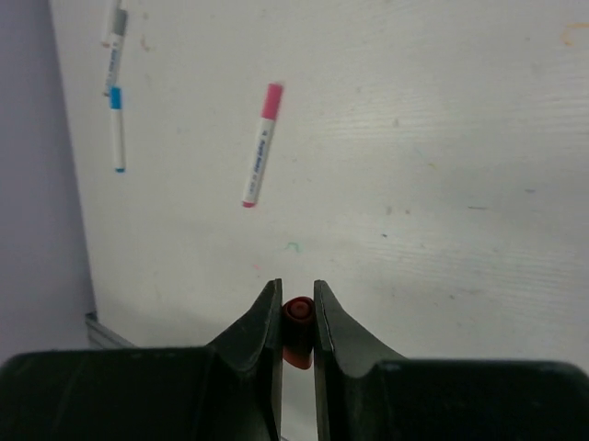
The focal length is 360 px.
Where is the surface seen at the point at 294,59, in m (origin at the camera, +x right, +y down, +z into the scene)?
(-0.007, -0.144, 0.311)

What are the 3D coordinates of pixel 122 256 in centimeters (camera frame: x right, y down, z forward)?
(-29.9, 5.1, 60.2)

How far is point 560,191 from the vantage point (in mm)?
206

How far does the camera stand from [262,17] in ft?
1.069

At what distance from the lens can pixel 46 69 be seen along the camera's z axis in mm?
653

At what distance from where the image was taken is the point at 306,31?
29.8cm

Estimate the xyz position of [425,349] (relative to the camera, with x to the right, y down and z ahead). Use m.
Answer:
(0.095, 0.095, 0.277)

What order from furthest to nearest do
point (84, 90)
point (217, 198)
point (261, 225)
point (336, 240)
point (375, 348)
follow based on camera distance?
point (84, 90), point (217, 198), point (261, 225), point (336, 240), point (375, 348)

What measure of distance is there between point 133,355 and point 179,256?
0.476 metres

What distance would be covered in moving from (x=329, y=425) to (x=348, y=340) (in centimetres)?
1.9

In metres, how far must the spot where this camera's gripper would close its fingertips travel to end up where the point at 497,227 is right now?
0.152

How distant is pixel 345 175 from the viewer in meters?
0.298

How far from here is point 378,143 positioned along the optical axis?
0.274 meters

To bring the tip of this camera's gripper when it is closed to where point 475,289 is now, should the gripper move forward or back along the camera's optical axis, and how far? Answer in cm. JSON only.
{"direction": "forward", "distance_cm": 9.6}

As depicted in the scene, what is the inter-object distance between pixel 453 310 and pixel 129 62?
498mm

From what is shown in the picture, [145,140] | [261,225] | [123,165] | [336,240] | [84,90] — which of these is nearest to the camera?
[336,240]

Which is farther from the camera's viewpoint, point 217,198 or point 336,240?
point 217,198

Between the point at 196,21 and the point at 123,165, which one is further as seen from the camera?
the point at 123,165

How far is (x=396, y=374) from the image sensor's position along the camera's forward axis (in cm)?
3.7

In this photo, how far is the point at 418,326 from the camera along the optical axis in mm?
278

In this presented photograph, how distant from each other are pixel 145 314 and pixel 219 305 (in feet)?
0.683

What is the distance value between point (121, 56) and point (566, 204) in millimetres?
545

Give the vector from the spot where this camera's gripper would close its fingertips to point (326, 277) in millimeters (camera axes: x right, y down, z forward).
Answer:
(23, 28, 179)

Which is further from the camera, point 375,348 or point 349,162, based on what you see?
point 349,162

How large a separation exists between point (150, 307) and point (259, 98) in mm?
387

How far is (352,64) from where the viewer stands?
0.276m

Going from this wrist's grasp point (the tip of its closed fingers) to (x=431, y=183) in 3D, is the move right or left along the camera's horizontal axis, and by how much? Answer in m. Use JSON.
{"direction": "right", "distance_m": 0.092}
